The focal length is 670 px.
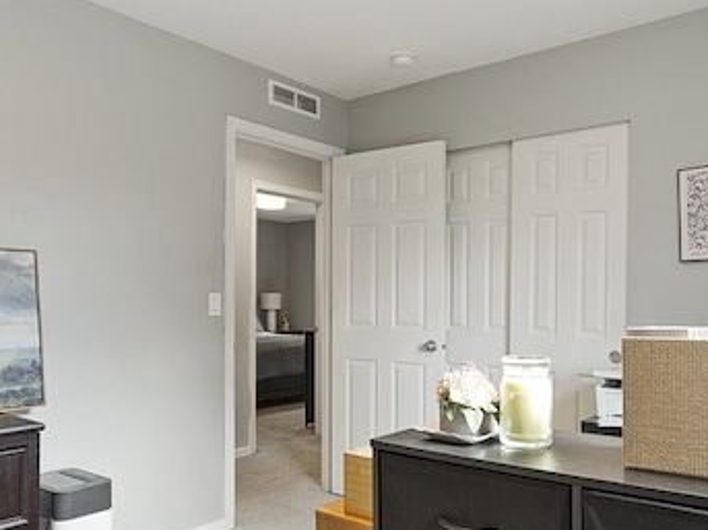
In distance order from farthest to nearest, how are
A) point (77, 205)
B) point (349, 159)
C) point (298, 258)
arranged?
point (298, 258)
point (349, 159)
point (77, 205)

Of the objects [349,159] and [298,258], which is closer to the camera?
[349,159]

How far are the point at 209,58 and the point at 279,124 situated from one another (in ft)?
1.84

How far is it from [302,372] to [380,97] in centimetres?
412

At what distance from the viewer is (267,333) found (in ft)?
27.0

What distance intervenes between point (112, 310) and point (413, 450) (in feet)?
6.97

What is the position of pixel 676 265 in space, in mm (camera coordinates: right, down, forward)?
(1527, 3, 3099)

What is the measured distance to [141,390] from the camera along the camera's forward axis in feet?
10.6

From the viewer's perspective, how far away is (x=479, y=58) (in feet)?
12.3

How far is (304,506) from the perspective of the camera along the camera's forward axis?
3.95 m

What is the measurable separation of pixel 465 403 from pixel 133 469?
2274 millimetres

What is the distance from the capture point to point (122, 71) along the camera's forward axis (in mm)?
3252

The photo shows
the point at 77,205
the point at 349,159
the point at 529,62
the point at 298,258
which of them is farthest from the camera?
the point at 298,258

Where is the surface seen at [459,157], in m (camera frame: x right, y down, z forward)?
(0.63, -0.63, 4.01)

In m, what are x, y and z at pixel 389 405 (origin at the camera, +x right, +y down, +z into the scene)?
(0.22, 0.87, 4.05)

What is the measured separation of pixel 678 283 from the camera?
3087 millimetres

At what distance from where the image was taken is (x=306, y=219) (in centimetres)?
971

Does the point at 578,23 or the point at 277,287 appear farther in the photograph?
the point at 277,287

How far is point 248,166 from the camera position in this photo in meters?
5.32

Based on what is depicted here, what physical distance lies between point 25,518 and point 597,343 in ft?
8.61

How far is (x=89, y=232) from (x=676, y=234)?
2.70m

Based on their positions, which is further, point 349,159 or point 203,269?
point 349,159

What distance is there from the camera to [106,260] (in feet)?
10.2
